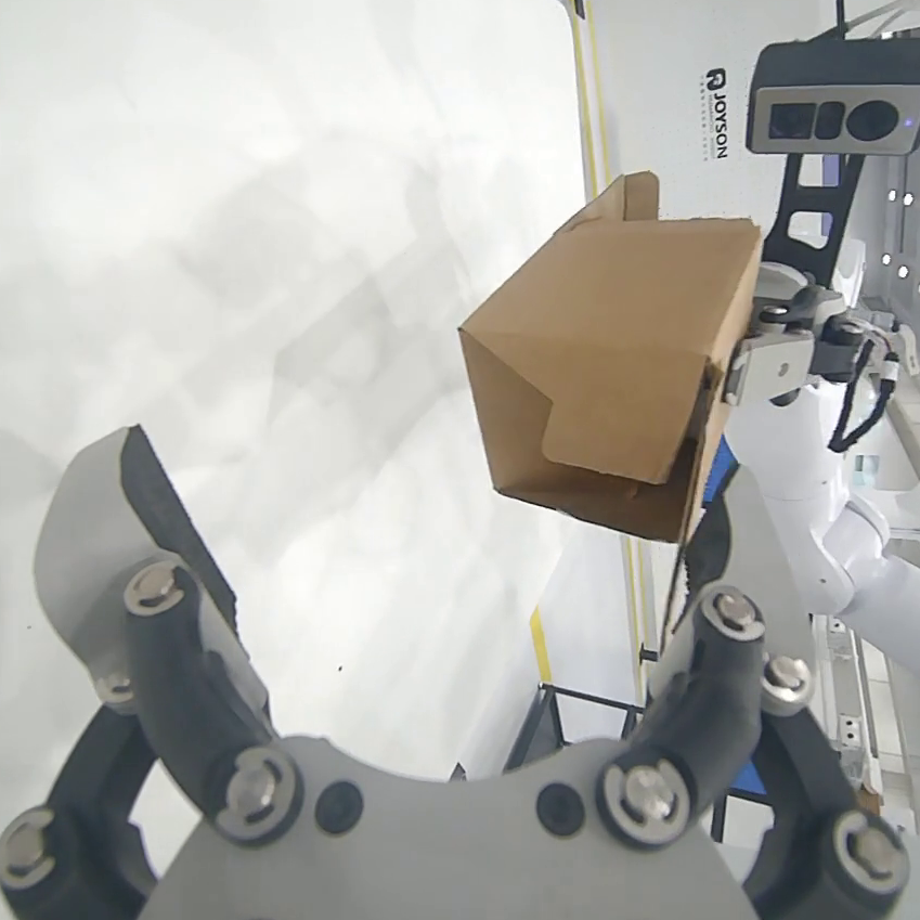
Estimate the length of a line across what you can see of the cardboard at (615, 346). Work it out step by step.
True size ~ 8.3 cm
Endpoints: (481, 304), (724, 380)
Size in pixels = sqrt((724 - 481)**2 + (380 - 304)**2) = 255 px
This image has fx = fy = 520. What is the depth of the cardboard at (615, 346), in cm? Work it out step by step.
Depth = focal length * true size / size in pixels = 520 * 8.3 / 255 = 16.9 cm
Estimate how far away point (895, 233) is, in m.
5.307
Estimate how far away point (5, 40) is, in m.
0.135
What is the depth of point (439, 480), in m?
0.369
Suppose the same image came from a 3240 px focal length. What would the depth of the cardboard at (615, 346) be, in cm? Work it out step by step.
Depth = focal length * true size / size in pixels = 3240 * 8.3 / 255 = 105.5 cm
